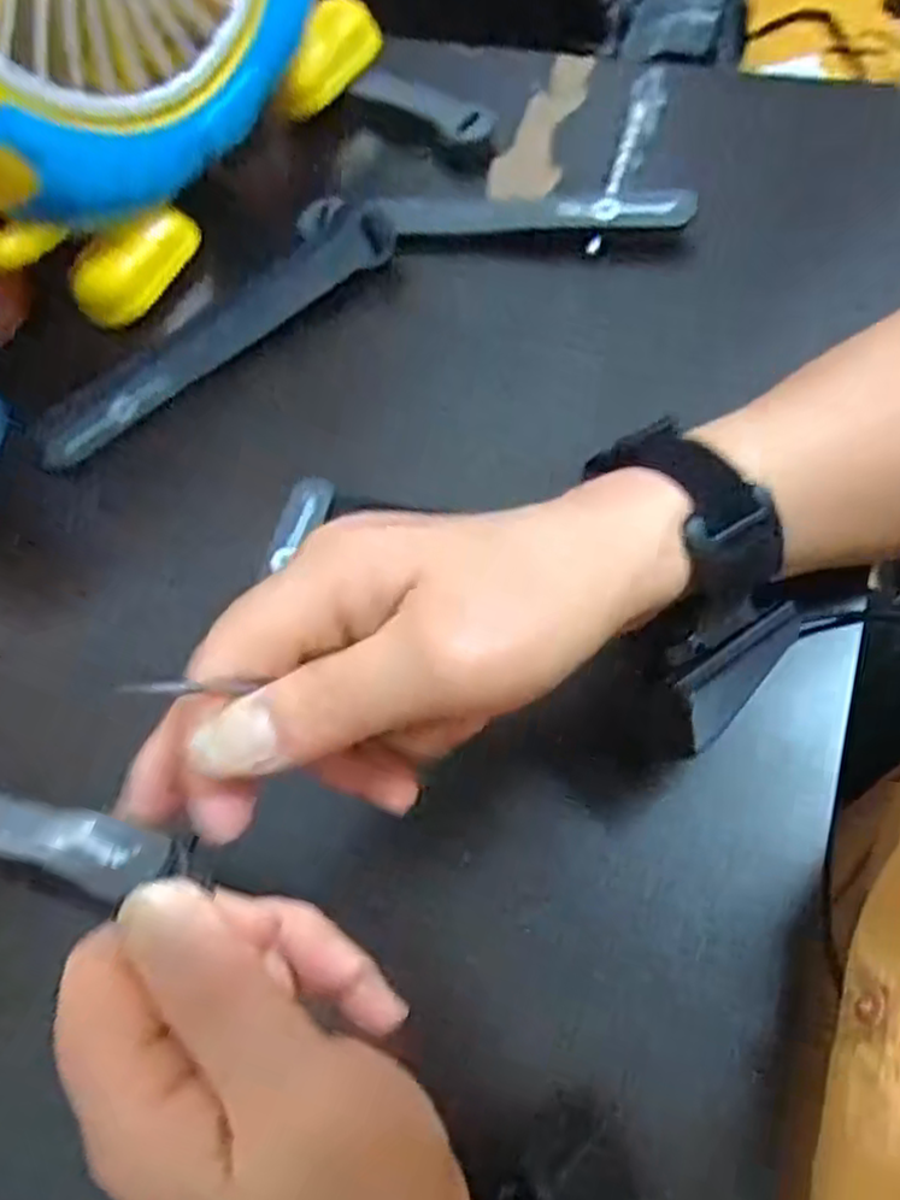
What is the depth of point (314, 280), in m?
0.409
